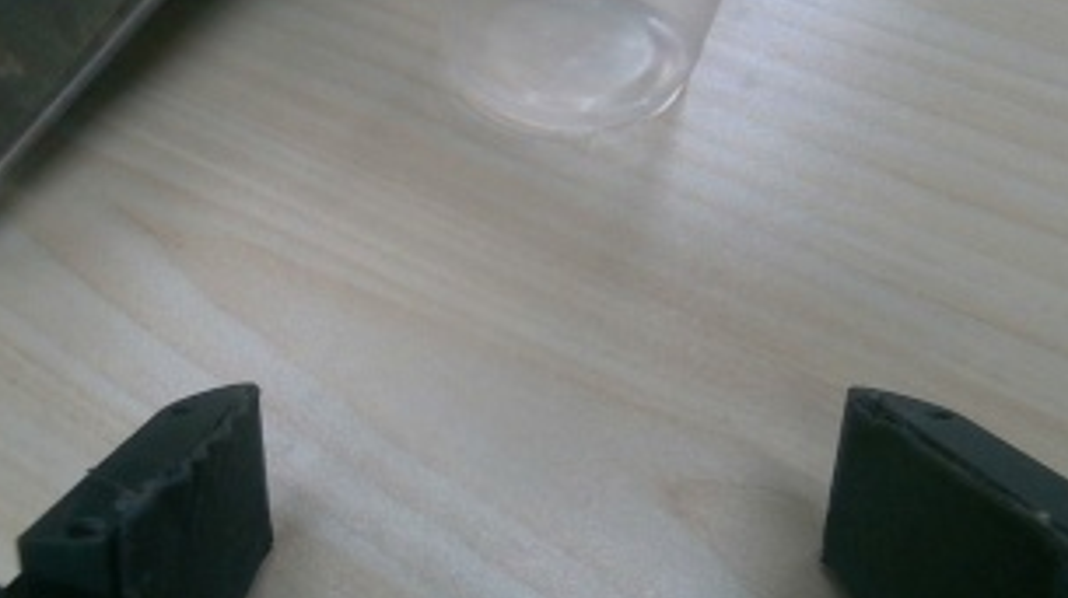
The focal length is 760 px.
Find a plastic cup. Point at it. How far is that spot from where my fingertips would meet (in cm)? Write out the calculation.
Where the fingertips would meet: at (538, 418), depth: about 11.2 cm
Plastic cup: at (576, 29), depth: about 14.9 cm
Ahead = object depth - fingertip depth = 14.9 - 11.2 = 3.7 cm
Right of the fingertips: about 1.0 cm
Down from the fingertips: about -7.4 cm
Distance = sqrt(ahead^2 + right^2 + down^2) = sqrt(3.7^2 + 1.0^2 + (-7.4)^2) = 8.3 cm
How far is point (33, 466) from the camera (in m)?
0.107
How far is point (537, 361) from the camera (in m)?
0.116
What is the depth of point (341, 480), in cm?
10.6
